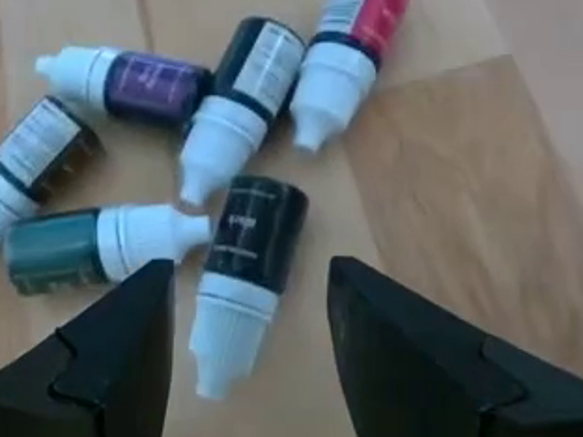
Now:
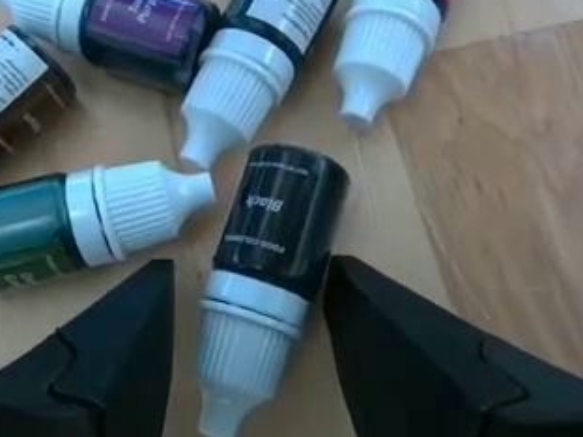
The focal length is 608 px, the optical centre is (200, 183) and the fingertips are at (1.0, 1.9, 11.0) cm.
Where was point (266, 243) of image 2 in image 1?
[243, 251]
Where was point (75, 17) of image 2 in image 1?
[100, 85]
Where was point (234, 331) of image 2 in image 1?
[221, 317]
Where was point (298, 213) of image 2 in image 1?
[267, 228]
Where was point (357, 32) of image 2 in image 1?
[308, 81]
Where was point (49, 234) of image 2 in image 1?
[83, 255]
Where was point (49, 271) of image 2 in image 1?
[81, 283]
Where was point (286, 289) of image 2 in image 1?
[259, 285]
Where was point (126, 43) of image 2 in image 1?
[139, 105]
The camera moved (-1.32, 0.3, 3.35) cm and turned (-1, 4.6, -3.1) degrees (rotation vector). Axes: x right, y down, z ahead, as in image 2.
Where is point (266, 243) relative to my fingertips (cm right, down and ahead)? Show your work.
In image 1: (243, 251)
Lens distortion: small
Without the rotation = (243, 251) rotated by (1, -4.6, 3.1) degrees = (191, 241)
Shift in x = 191 - 266 = -75 px
Pixels from centre = 191 - 200 = -9 px
Depth = (focal length * move right - pixels from centre * move ahead) / shift = (608 * (-1.32) - (-9) * 3.35) / (-75) = (-802.56 - (-30.15)) / (-75) = -772.41 / (-75) = 10.3 cm
Right of the camera = (x - centre x) * depth / focal length = (266 - 200) * 10.3 / 608 = 1.1 cm
Down from the camera = (y - centre y) * depth / focal length = (243 - 183) * 10.3 / 608 = 1.0 cm
Offset = (right, down, depth) - fingertips = (1.1, 1.0, 10.3) - (1.0, 1.9, 11.0) = (0.1, -0.9, -0.7) cm
Is that point where the fingertips would close? maybe
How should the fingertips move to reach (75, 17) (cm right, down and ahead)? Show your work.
In image 1: (100, 85)
Lens distortion: small
Without the rotation = (100, 85) rotated by (1, -4.6, 3.1) degrees = (55, 66)
Shift in y = 66 - 17 = 49 px
Pixels from centre = 66 - 183 = -117 px
Depth = (focal length * move down - pixels from centre * move ahead) / shift = (608 * 0.3 - (-117) * 3.35) / 49 = (182.4 - (-391.95)) / 49 = 574.35 / 49 = 11.7 cm
Right of the camera = (x - centre x) * depth / focal length = (75 - 200) * 11.7 / 608 = -2.4 cm
Down from the camera = (y - centre y) * depth / focal length = (17 - 183) * 11.7 / 608 = -3.2 cm
Offset = (right, down, depth) - fingertips = (-2.4, -3.2, 11.7) - (1.0, 1.9, 11.0) = (-3.4, -5.1, 0.7) cm
Is that point where the fingertips would close? no
